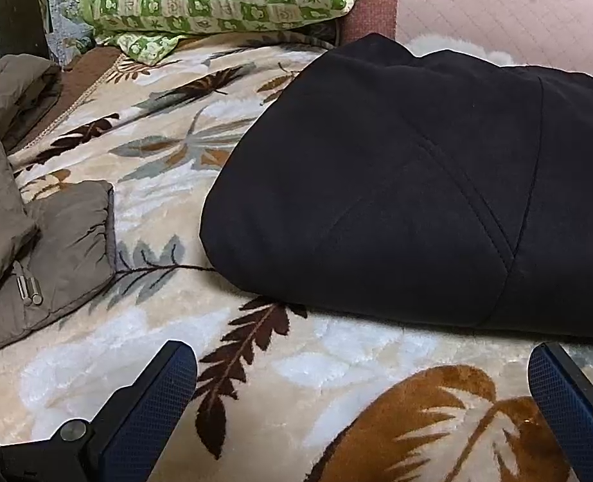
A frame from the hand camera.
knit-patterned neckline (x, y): no knit-patterned neckline visible
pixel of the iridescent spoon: no iridescent spoon visible
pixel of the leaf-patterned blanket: column 367, row 445
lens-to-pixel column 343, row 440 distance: 17 centimetres
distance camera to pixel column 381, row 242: 19 centimetres
